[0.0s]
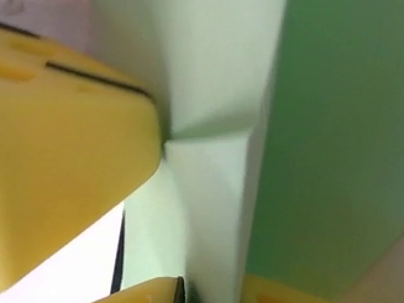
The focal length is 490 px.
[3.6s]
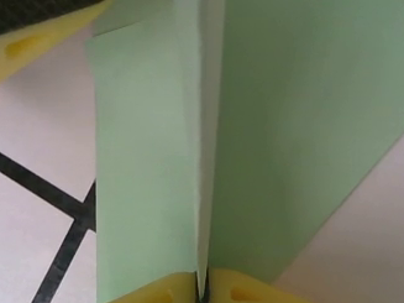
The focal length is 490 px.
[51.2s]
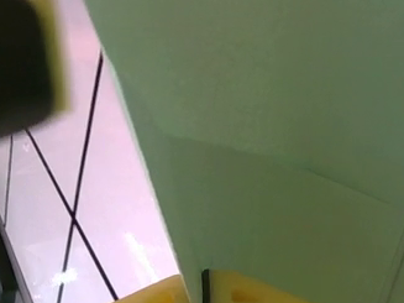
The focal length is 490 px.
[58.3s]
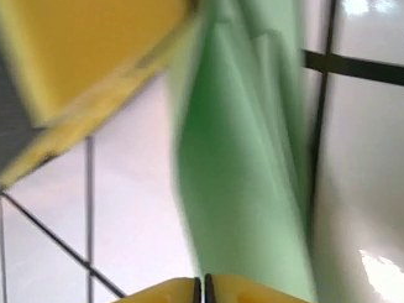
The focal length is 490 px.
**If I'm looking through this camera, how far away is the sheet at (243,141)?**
4.9 in

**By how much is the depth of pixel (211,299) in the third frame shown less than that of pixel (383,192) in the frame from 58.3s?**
1.0 in

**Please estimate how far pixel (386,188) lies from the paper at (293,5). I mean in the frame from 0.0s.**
1.4 in

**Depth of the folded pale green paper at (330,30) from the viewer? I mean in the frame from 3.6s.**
3.9 in

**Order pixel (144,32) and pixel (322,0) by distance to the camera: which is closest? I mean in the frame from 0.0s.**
pixel (322,0)

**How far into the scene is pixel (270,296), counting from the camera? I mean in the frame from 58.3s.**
3.2 in

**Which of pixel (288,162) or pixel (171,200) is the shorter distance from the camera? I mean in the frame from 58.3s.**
pixel (288,162)

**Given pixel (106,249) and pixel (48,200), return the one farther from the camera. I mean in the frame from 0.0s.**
pixel (106,249)

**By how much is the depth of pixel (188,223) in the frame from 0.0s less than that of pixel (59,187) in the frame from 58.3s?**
4.8 in

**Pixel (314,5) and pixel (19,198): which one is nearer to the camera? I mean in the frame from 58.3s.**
pixel (314,5)

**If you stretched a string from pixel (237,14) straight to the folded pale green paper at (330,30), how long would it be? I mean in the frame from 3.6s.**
0.8 in

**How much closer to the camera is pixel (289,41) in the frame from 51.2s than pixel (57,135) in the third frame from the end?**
0.9 in

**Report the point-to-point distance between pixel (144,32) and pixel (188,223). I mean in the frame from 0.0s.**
1.6 in

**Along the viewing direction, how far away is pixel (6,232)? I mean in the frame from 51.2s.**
13.4 in

